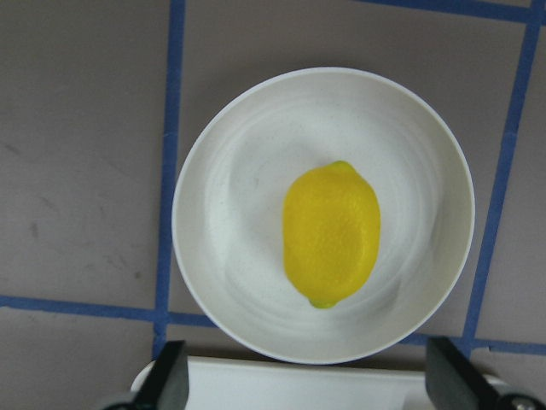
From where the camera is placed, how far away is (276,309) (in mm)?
293

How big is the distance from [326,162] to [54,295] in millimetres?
224

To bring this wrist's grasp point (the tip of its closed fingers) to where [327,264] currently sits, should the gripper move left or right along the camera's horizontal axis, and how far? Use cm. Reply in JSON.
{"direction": "right", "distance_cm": 2.1}

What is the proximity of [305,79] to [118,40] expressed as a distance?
4.96 inches

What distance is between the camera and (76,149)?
27.4cm

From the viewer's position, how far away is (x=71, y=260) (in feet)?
0.955

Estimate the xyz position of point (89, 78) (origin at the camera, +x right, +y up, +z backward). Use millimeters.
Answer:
(-124, 85, -265)

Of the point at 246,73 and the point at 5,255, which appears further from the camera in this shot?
the point at 5,255

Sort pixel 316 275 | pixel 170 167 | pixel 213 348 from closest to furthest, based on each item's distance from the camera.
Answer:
1. pixel 316 275
2. pixel 170 167
3. pixel 213 348

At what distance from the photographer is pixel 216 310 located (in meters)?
0.274

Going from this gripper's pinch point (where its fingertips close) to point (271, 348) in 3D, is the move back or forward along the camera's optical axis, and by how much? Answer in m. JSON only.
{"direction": "forward", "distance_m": 0.120}

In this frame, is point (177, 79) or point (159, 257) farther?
point (159, 257)

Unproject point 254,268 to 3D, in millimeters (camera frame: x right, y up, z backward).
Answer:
(-15, -46, -289)

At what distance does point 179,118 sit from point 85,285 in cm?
14.3

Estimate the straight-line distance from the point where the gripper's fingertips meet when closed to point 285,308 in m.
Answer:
0.136

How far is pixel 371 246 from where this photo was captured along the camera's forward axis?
0.811ft

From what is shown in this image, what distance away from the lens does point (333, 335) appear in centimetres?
29.2

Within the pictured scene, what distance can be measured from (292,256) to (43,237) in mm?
182

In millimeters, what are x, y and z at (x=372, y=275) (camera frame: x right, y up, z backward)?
(72, -52, -294)

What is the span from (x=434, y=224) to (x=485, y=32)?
13.3 cm

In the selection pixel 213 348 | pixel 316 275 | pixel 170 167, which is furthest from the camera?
pixel 213 348

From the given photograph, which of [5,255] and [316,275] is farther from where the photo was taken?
[5,255]

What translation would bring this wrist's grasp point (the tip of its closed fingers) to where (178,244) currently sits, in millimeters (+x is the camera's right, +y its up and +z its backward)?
(-75, 32, -101)

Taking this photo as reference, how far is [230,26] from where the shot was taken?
10.23 inches

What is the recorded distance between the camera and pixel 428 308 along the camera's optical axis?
11.02 inches

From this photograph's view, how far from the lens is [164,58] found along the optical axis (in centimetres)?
26.3

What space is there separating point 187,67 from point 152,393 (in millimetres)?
212
